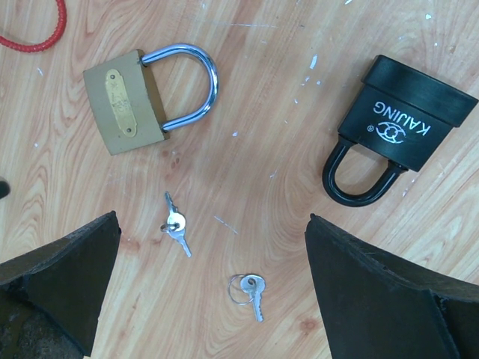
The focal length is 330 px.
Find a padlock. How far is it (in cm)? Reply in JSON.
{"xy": [124, 99], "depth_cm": 23.4}
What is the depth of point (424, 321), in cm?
6.6
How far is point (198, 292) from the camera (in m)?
0.280
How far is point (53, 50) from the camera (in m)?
0.261
